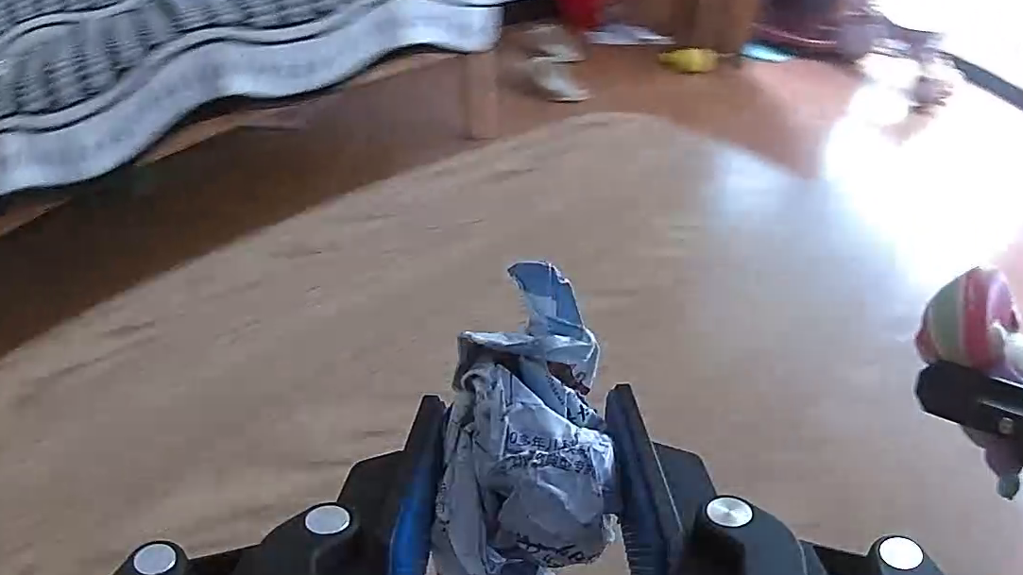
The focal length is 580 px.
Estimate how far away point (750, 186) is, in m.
0.500
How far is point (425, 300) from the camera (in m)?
0.376
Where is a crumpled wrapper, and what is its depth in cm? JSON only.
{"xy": [522, 464], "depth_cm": 10.0}
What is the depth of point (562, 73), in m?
1.833
